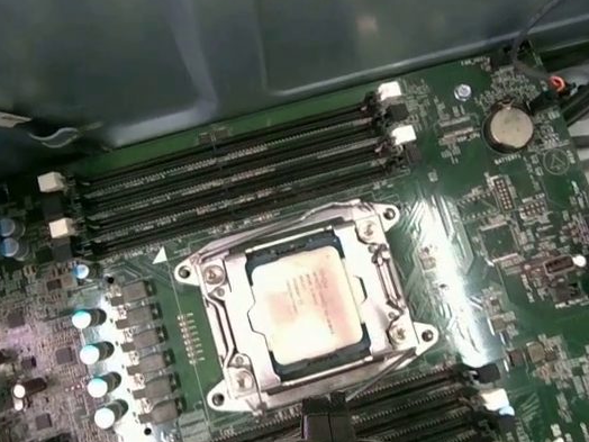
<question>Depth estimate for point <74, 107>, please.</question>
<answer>Approximately 17.1 cm.</answer>
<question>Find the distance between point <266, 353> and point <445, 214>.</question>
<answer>It's about 10.1 cm.</answer>
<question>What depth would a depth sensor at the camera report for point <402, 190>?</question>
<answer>Its depth is about 20.4 cm.</answer>
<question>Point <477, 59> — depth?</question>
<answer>Approximately 21.7 cm.</answer>
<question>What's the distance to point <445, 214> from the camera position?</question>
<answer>Looks like 20.3 cm.</answer>
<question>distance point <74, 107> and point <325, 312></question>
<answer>About 12.7 cm apart.</answer>
